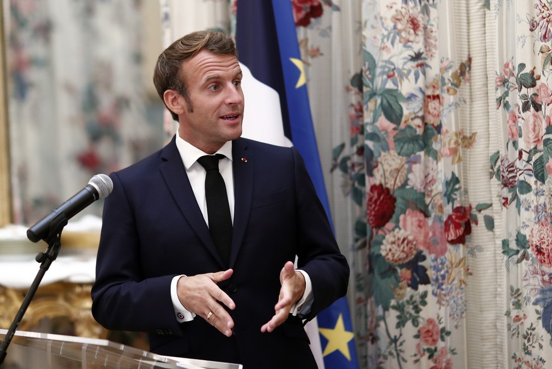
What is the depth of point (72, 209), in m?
2.829
